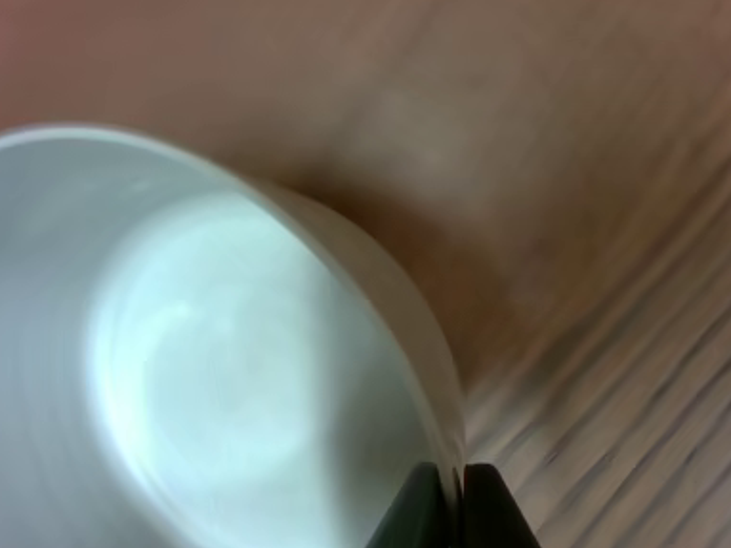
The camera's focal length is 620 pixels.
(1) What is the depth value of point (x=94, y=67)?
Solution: About 18.6 cm.
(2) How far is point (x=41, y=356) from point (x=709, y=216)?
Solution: About 17.0 cm.
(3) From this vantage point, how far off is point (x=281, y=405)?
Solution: About 16.2 cm.
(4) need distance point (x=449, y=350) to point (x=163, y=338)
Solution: About 7.5 cm.
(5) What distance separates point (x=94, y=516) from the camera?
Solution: About 16.4 cm.
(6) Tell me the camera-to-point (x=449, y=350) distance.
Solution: About 17.0 cm.
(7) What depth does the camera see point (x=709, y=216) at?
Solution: About 15.0 cm.
